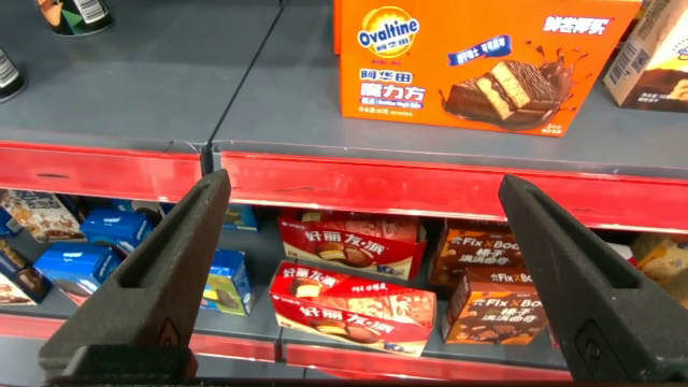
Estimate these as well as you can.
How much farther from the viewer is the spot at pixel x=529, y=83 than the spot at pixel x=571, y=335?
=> 15.0 centimeters.
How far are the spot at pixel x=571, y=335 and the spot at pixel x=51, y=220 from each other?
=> 83.2 centimeters.
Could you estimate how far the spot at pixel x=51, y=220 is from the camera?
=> 65.6 centimeters.
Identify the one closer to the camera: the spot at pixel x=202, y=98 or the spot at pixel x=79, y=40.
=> The spot at pixel x=202, y=98.
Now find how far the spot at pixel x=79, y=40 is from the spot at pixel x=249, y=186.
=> 31.0 centimeters.
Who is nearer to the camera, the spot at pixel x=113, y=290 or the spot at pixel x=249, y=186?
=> The spot at pixel x=113, y=290.
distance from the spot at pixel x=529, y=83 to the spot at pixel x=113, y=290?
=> 25.5 centimeters.
